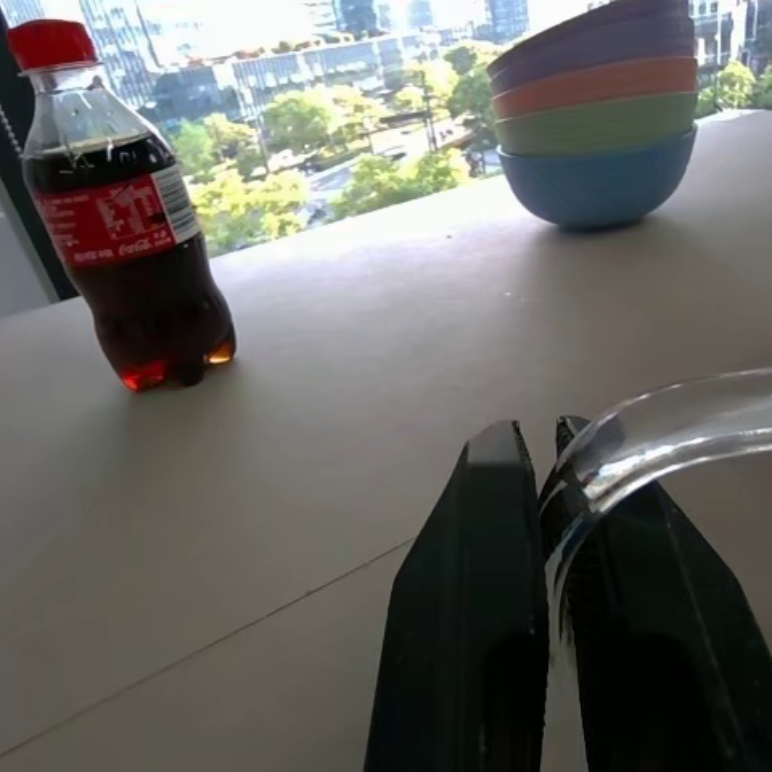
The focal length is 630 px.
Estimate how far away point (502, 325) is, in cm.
31.0
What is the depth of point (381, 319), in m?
0.340
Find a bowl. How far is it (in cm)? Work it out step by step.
Location: (552, 177)
Opposite edges: (513, 192), (682, 174)
Span in the image = sqrt((682 - 513)^2 + (192 - 174)^2) = 170 px
True span: about 11.0 cm
Depth = focal length * true span / span in the image = 630 * 11.0 / 170 = 40.8 cm
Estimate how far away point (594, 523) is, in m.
0.071
